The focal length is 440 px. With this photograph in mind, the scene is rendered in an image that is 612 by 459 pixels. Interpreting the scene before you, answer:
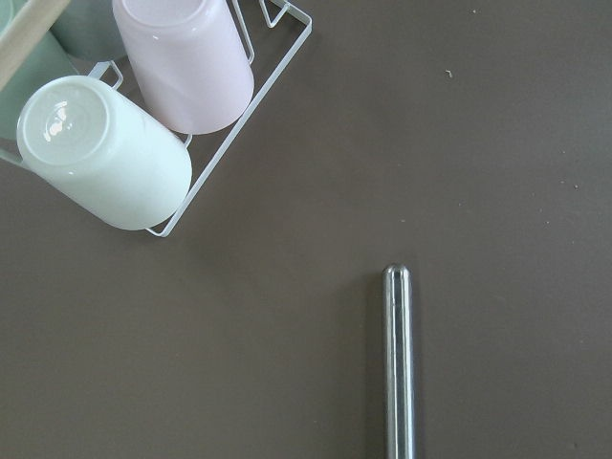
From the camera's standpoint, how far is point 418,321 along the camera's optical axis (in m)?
0.378

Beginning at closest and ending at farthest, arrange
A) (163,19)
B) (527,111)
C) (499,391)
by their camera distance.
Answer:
1. (163,19)
2. (499,391)
3. (527,111)

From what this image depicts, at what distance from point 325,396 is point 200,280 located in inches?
5.81

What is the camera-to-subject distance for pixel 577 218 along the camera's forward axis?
39.6 centimetres

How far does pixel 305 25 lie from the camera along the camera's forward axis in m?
0.414

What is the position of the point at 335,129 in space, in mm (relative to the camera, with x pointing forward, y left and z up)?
(408, -26, 94)

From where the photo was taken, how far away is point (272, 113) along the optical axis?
410 millimetres

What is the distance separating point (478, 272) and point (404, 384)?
12.0 centimetres

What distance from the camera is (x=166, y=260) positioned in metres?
0.395

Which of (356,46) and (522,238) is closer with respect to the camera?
(522,238)

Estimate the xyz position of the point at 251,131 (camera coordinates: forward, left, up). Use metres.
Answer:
(0.408, 0.050, 0.092)

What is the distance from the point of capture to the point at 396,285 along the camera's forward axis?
365 mm

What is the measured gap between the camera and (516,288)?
1.274 ft

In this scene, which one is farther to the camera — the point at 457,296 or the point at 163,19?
the point at 457,296

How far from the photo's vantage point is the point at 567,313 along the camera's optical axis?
15.15 inches

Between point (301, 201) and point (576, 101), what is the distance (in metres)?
0.271

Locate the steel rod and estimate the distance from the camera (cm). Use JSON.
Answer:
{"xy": [397, 363], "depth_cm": 35.2}

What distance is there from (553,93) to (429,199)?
0.156 m
